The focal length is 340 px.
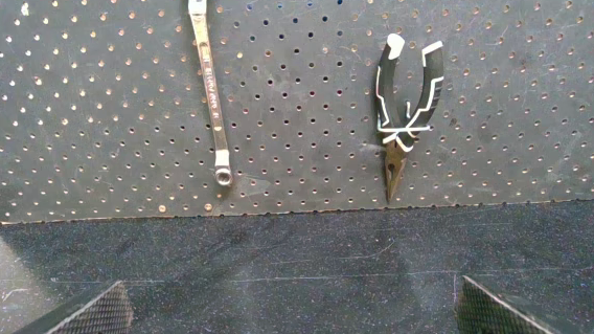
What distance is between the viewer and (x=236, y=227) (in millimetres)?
363

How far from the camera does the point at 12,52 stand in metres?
0.30

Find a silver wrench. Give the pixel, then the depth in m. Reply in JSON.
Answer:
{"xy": [207, 79], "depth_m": 0.301}

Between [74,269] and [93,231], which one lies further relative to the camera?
[93,231]

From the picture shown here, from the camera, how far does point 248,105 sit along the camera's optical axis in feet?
1.08

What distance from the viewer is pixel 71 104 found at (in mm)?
323

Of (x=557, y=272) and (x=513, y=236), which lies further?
(x=513, y=236)

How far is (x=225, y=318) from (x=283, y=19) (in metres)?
0.26

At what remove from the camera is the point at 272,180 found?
1.193ft

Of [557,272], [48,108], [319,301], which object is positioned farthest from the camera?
[48,108]

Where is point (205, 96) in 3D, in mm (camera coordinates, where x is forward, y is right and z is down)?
(324, -88, -67)

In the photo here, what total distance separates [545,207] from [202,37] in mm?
395

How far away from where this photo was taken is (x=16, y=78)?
311mm

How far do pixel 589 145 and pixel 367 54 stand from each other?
0.24 meters

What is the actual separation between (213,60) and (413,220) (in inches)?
10.26

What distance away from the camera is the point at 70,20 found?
292 millimetres

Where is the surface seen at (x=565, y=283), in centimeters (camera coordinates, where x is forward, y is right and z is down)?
(28.9, 22.5, 9.8)

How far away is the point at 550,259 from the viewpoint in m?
0.31
